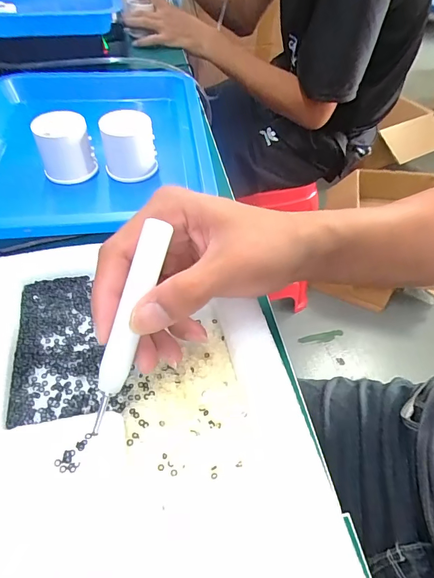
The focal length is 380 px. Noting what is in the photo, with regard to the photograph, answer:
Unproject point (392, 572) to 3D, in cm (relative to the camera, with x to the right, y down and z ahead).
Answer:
(14.9, 24.1, 32.5)

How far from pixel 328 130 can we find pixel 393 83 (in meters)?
0.152

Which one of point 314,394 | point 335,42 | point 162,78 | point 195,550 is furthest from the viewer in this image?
point 335,42

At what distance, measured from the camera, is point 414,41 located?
28.51 inches

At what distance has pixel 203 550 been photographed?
0.181 metres

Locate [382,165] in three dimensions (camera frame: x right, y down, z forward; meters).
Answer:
(0.775, -0.580, 1.791)

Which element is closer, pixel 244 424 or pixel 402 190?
pixel 244 424

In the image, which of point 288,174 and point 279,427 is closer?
point 279,427

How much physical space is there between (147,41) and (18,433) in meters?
0.719

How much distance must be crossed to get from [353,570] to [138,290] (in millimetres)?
163

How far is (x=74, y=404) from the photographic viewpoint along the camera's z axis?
231mm

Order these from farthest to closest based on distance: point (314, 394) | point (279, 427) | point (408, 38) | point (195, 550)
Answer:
point (408, 38), point (314, 394), point (279, 427), point (195, 550)

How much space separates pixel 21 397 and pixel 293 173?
771 mm

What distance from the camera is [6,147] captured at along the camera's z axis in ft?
1.454

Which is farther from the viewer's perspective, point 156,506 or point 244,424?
point 244,424

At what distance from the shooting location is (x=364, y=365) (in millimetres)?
1125

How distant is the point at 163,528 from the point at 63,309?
0.161 metres

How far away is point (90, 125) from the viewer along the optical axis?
56.7 cm

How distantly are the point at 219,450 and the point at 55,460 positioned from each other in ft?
0.279

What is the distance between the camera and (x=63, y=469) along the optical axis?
7.51 inches

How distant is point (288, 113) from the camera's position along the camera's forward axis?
73.3cm

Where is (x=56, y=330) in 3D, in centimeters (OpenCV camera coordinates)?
(-11.2, 2.9, 26.7)

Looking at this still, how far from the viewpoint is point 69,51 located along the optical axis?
526 millimetres
